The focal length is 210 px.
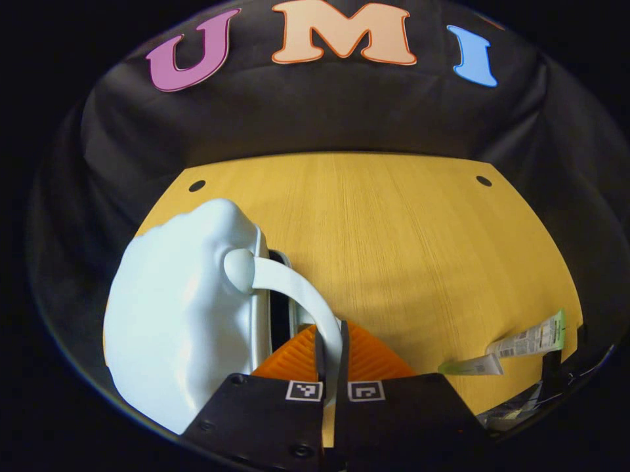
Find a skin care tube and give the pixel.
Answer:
(510, 347)

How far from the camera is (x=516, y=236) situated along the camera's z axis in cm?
35.2

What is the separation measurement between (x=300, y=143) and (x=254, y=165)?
15.9 cm

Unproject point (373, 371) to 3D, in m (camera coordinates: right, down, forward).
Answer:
(0.026, 0.073, 0.077)

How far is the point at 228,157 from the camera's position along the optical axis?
62.1 centimetres

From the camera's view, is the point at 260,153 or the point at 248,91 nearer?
the point at 248,91

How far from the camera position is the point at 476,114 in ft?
1.194

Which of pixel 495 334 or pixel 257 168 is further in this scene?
pixel 257 168

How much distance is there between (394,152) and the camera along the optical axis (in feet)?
1.888

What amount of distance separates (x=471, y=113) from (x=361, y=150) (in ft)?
1.239

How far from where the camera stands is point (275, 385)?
2.43 inches

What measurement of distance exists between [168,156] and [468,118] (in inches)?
38.09

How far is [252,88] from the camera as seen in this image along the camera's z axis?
0.408 metres

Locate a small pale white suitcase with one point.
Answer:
[180, 308]

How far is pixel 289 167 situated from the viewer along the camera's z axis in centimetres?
56.4

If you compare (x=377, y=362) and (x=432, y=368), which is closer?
(x=377, y=362)

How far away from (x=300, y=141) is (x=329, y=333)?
0.611 m

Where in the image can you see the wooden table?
(390, 236)

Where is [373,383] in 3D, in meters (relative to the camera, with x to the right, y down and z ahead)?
(0.021, 0.066, 0.061)

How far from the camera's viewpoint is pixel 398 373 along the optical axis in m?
0.072
